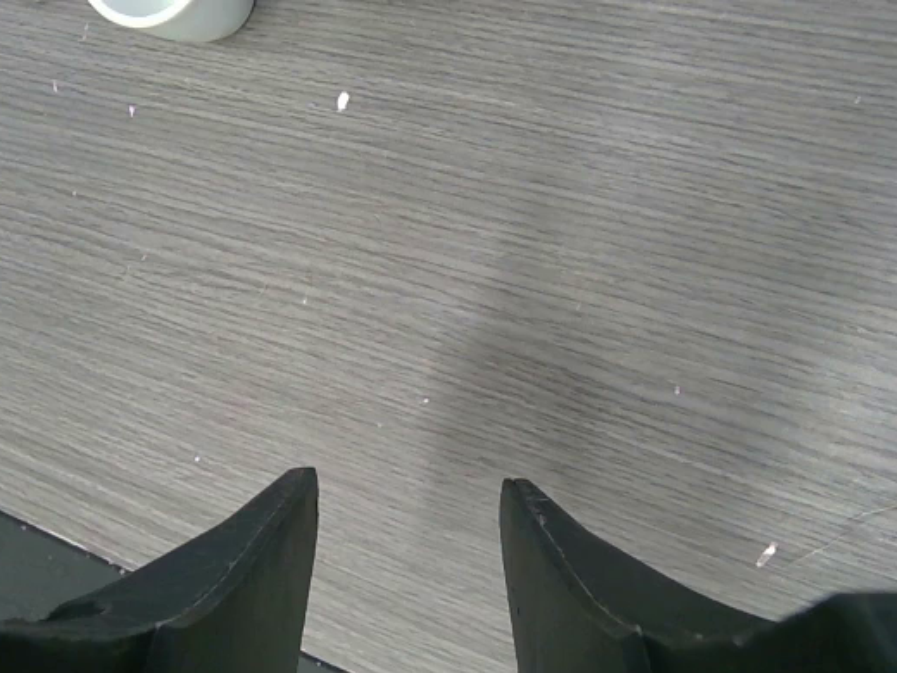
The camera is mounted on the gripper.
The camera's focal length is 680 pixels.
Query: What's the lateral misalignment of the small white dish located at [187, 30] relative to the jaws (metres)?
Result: The TCP must translate sideways to align with the small white dish located at [187, 30], by 0.065 m left.
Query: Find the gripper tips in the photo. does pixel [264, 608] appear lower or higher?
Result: In the photo, pixel [264, 608] appears lower than the gripper tips.
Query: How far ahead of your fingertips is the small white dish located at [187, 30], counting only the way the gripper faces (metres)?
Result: Projected onto the approach axis, the distance from the fingertips to the small white dish located at [187, 30] comes to 0.126 m.
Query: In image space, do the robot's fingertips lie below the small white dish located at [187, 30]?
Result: Yes.
